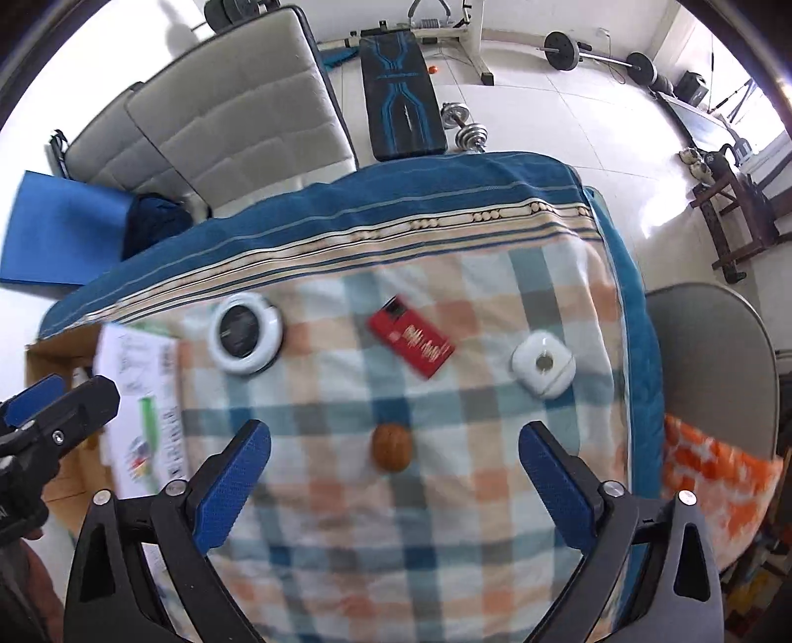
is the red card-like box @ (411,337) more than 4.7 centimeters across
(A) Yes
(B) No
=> B
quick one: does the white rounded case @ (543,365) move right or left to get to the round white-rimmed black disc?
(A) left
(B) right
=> A
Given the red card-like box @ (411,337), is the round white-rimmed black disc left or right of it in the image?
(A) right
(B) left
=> B
